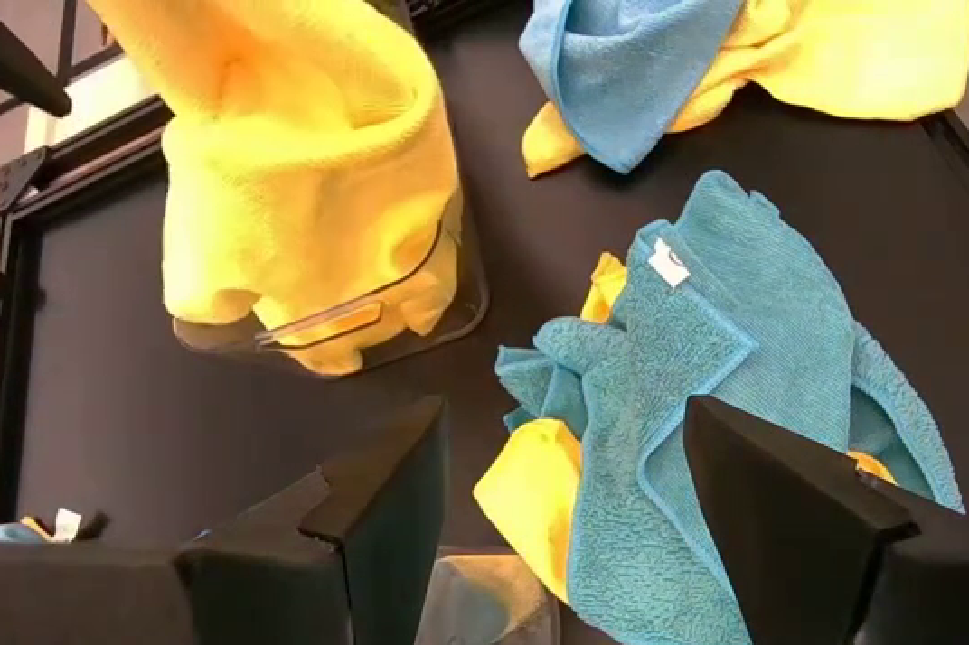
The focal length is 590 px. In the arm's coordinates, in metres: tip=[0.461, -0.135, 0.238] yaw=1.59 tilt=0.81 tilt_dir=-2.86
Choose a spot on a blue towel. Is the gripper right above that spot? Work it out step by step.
Blue towel: pixel (617, 53)
Where the gripper would land: (647, 530)
Error right in the picture ≈ 0.010 m (measured in the arm's xy plane; from this camera angle, the point appears left of the landing spot)
Error up in the picture ≈ 0.270 m
Picture right, in the arm's axes = (cos(yaw), sin(yaw)) = (cos(1.59), sin(1.59)) = (-0.019, 1.000)
Picture up, in the arm's axes = (-sin(yaw), cos(yaw)) = (-1.000, -0.019)
Move = error right · picture right + error up · picture up = 0.010 · (-0.019, 1.000) + 0.270 · (-1.000, -0.019) = (-0.270, 0.005) m
New position = tip + move = (0.461, -0.135) + (-0.270, 0.005) = (0.191, -0.130) m
Length of the move = √((-0.270)² + 0.005²) = 0.270 m
Lined up (within 0.02 m)? 0.270 ≥ 0.02, so no
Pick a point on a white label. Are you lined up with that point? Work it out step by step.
White label: pixel (662, 261)
Where the gripper would land: (647, 530)
Error right in the picture ≈ 0.020 m
Error up in the picture ≈ 0.122 m
Picture right, in the arm's axes = (cos(yaw), sin(yaw)) = (cos(1.59), sin(1.59)) = (-0.019, 1.000)
Picture up, in the arm's axes = (-sin(yaw), cos(yaw)) = (-1.000, -0.019)
Move = error right · picture right + error up · picture up = 0.020 · (-0.019, 1.000) + 0.122 · (-1.000, -0.019) = (-0.122, 0.018) m
New position = tip + move = (0.461, -0.135) + (-0.122, 0.018) = (0.339, -0.117) m
Length of the move = √((-0.122)² + 0.018²) = 0.123 m
Lined up (within 0.02 m)? 0.123 ≥ 0.02, so no
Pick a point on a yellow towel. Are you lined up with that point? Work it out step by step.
Yellow towel: pixel (863, 60)
Where the gripper would land: (647, 530)
Error right in the picture ≈ 0.154 m
Error up in the picture ≈ 0.268 m
Picture right, in the arm's axes = (cos(yaw), sin(yaw)) = (cos(1.59), sin(1.59)) = (-0.019, 1.000)
Picture up, in the arm's axes = (-sin(yaw), cos(yaw)) = (-1.000, -0.019)
Move = error right · picture right + error up · picture up = 0.154 · (-0.019, 1.000) + 0.268 · (-1.000, -0.019) = (-0.271, 0.149) m
New position = tip + move = (0.461, -0.135) + (-0.271, 0.149) = (0.190, 0.014) m
Length of the move = √((-0.271)² + 0.149²) = 0.309 m
Lined up (within 0.02 m)? 0.309 ≥ 0.02, so no
